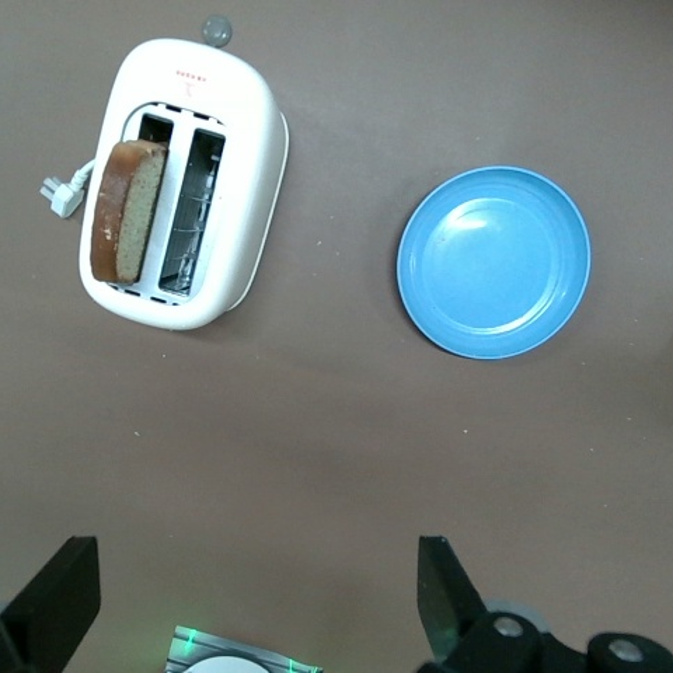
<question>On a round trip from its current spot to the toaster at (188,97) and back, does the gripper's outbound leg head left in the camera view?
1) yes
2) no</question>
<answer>1</answer>
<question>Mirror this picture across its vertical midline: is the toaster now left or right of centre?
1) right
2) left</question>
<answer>1</answer>
